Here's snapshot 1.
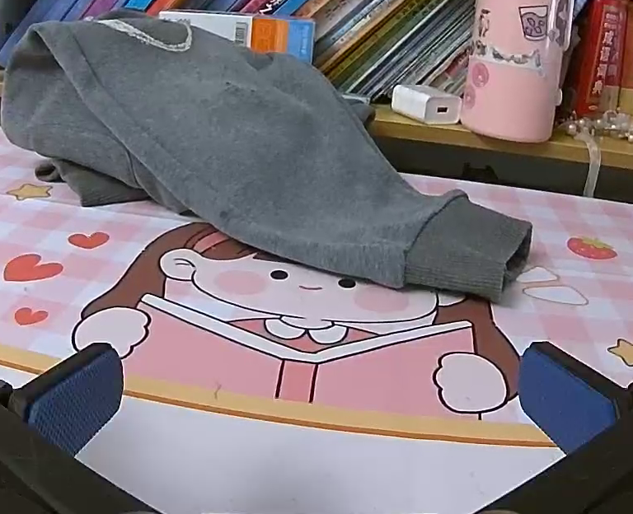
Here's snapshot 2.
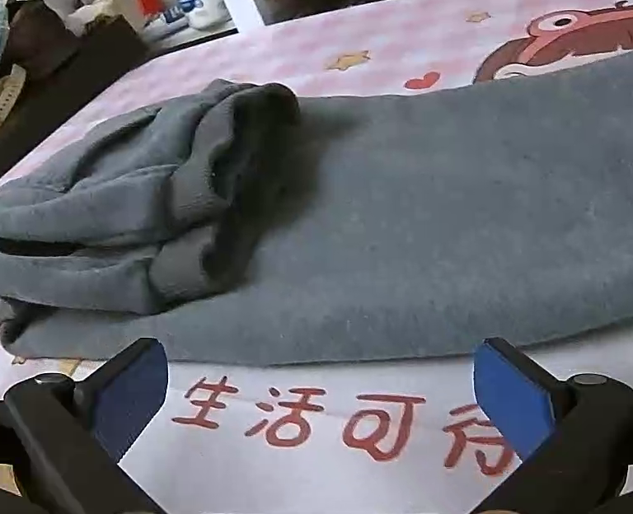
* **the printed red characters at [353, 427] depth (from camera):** 0.200 m
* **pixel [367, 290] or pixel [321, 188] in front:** Pixel [367, 290]
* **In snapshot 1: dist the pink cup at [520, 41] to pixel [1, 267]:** 0.420 m
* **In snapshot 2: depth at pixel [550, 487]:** 0.065 m
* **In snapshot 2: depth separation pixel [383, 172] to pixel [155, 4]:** 0.458 m
